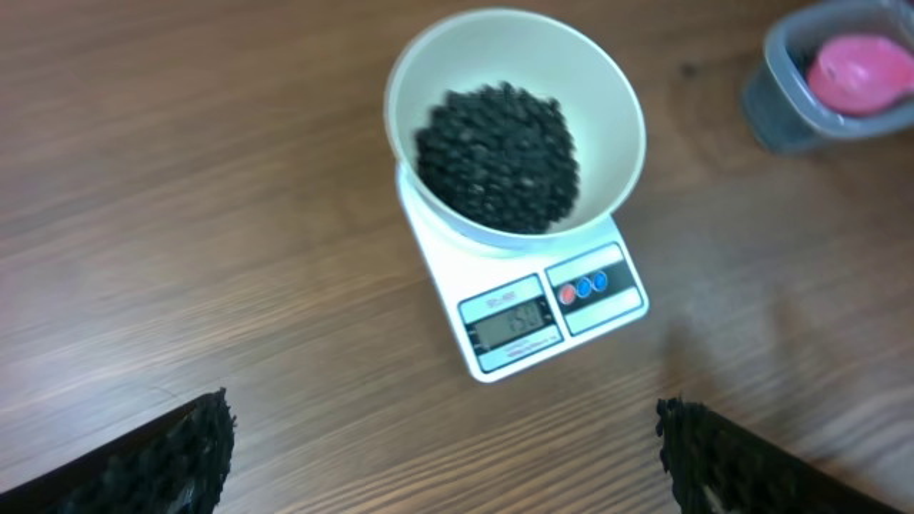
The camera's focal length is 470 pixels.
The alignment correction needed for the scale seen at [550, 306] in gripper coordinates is 69mm right and 114mm down.
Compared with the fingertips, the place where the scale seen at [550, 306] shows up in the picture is higher.
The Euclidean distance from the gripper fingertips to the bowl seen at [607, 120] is 296mm.
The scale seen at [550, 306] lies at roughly 349mm from the camera.
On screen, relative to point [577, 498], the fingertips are higher.
